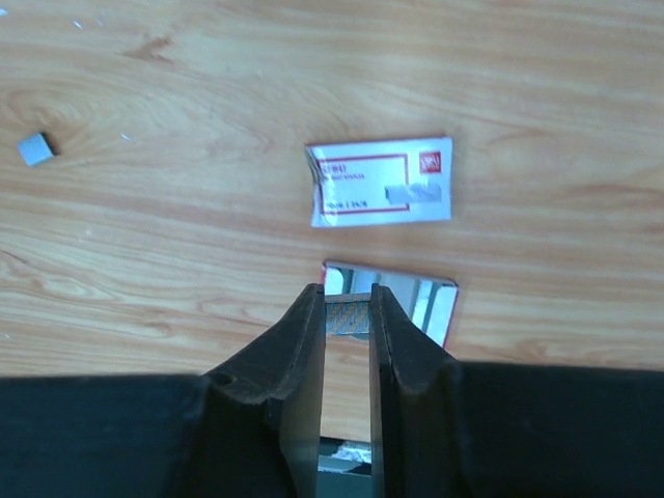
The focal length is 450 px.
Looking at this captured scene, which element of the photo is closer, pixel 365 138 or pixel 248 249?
pixel 365 138

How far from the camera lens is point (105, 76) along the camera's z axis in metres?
0.22

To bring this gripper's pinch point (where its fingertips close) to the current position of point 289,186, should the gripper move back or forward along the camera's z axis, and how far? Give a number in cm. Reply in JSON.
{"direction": "forward", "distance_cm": 7.5}

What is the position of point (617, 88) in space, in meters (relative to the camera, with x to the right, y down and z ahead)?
(0.132, -0.074, 0.199)

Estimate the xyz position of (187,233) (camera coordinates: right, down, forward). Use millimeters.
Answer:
(-76, -8, 236)

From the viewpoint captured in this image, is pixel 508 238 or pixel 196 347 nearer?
pixel 508 238

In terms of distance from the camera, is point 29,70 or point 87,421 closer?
point 87,421

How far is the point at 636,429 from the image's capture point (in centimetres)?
3.0

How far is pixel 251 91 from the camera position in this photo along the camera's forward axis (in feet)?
0.70

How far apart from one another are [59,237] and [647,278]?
31.1 cm

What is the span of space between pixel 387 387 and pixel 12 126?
0.25 meters

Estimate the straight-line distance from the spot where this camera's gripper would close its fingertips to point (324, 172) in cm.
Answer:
8.0

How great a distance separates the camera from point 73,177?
0.23m

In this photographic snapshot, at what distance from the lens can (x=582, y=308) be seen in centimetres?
23.0

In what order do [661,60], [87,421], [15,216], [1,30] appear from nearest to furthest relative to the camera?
[87,421], [661,60], [1,30], [15,216]

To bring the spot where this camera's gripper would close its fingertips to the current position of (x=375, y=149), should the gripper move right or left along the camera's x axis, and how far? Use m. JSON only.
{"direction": "right", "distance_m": 0.021}

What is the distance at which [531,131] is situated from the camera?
20.7 centimetres

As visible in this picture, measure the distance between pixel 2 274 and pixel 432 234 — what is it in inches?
9.34

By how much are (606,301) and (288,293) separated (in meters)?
0.17

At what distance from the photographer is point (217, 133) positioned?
220 mm

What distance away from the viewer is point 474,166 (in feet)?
0.70

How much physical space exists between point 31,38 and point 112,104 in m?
0.05

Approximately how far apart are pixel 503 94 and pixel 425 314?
113mm

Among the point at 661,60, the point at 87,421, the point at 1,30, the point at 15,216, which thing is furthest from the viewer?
the point at 15,216

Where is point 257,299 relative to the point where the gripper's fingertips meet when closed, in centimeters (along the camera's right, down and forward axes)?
(-3.9, 1.0, 9.4)

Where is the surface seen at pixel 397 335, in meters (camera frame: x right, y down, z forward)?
(0.015, 0.019, 0.098)

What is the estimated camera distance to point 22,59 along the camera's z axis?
8.56 inches
